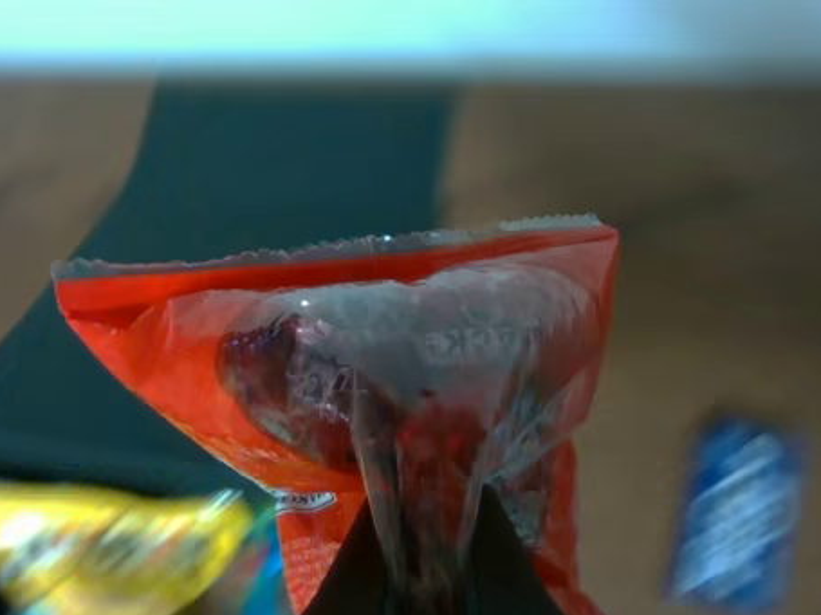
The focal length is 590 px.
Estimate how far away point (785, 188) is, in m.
0.309
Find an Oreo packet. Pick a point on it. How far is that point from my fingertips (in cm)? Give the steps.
Where the fingertips would meet: pixel (419, 537), depth ≈ 9.5 cm
Oreo packet: pixel (740, 514), depth ≈ 27.2 cm
Ahead = object depth - fingertip depth = 27.2 - 9.5 = 17.7 cm
Right of the fingertips ≈ 15.0 cm
Down from the fingertips ≈ 5.5 cm
Total distance = √(ahead² + right² + down²) = √(17.7² + 15.0² + 5.5²) = 23.8 cm
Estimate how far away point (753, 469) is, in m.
0.278
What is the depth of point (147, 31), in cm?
37.7
